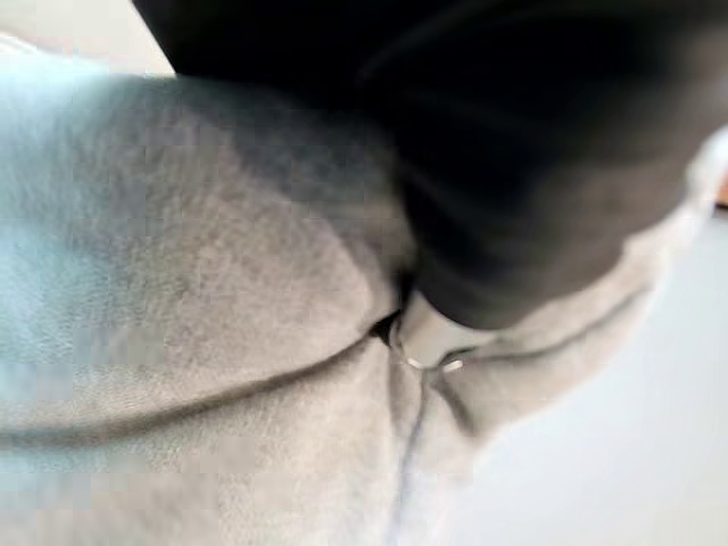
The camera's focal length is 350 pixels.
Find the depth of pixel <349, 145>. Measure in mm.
75mm.
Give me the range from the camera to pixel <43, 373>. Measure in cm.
8cm.
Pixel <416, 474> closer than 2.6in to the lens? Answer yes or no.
No.
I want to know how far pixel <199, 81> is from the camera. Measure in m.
0.08m.
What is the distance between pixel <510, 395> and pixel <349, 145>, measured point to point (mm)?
81mm.
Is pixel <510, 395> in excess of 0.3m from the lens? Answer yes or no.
No.
